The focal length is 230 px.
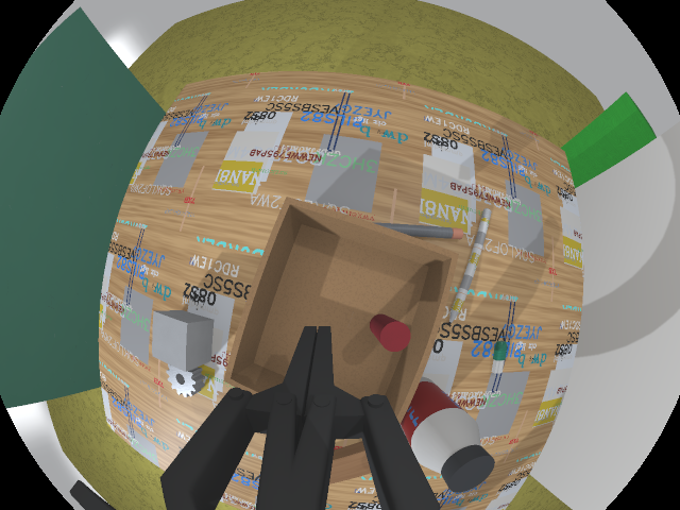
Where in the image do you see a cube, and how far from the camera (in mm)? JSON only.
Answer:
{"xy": [182, 339], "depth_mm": 160}

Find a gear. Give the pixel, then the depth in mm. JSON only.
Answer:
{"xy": [190, 380], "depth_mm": 178}

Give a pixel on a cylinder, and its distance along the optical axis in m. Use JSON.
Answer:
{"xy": [390, 333], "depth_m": 0.141}

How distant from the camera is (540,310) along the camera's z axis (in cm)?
20.1

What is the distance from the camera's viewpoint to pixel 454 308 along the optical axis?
7.82 inches

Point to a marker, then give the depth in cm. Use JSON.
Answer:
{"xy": [425, 231], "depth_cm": 20.9}

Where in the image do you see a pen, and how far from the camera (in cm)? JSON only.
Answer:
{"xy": [471, 266], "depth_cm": 20.5}

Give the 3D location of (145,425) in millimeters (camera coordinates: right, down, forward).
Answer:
(-287, 251, 179)

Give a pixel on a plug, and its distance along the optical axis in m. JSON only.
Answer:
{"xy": [498, 356], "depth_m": 0.185}

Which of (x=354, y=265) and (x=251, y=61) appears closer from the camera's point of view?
(x=354, y=265)

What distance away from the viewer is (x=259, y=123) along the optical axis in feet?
0.822

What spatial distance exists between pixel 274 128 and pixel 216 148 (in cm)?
8.2

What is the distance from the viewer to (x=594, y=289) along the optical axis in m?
0.253

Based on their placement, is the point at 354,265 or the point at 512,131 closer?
the point at 354,265

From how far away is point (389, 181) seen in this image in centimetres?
23.1

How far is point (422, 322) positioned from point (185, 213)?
0.283m

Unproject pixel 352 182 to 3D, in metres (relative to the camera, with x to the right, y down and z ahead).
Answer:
(0.013, -0.076, 0.232)

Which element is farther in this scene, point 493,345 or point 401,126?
point 401,126

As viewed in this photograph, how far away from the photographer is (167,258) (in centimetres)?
22.1

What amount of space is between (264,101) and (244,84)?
0.070m

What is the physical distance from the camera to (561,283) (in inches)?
8.11

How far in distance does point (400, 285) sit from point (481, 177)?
0.171 m

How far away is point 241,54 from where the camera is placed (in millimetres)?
1504
